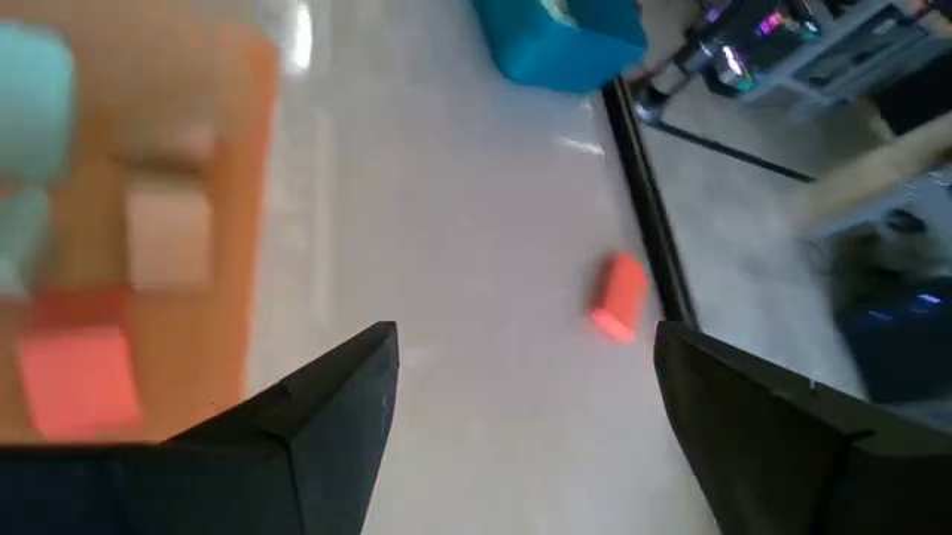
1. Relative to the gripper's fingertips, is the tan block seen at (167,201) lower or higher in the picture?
In the picture, the tan block seen at (167,201) appears higher than the gripper's fingertips.
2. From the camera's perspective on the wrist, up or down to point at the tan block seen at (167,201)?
Going by the hand-eye camera, the hand must shift toward the tan block seen at (167,201) up.
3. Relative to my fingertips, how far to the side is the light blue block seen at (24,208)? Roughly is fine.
I need to move sideways to line up with the light blue block seen at (24,208), and the move is 7 inches left.
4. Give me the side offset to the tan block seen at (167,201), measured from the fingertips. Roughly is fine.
Seen from the wrist camera, the tan block seen at (167,201) is offset from the fingertips by 5 inches left.
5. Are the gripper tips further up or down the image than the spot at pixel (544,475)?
The gripper tips are further up in the image.
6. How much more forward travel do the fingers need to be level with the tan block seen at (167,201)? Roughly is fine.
Along where the gripper points, the separation between its tips and the tan block seen at (167,201) is 4 inches.
